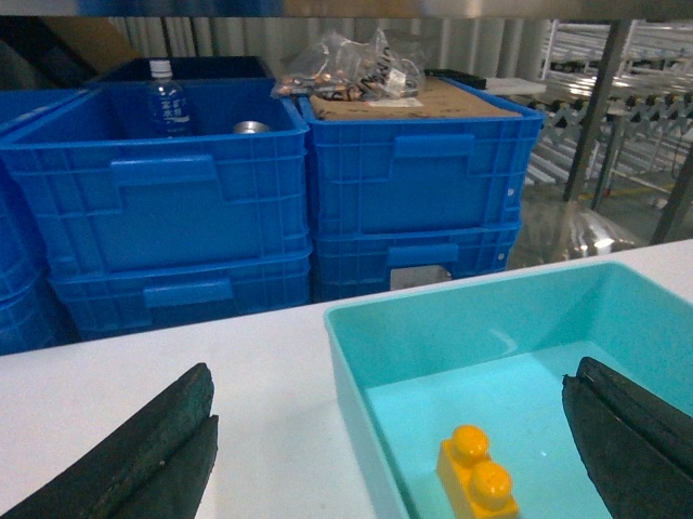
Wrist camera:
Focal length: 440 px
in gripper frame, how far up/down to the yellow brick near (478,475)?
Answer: The gripper should go 18.8 cm down.
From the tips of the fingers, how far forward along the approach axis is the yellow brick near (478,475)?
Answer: 10.1 cm in the pointing direction.
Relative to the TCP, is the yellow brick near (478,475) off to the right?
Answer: Yes
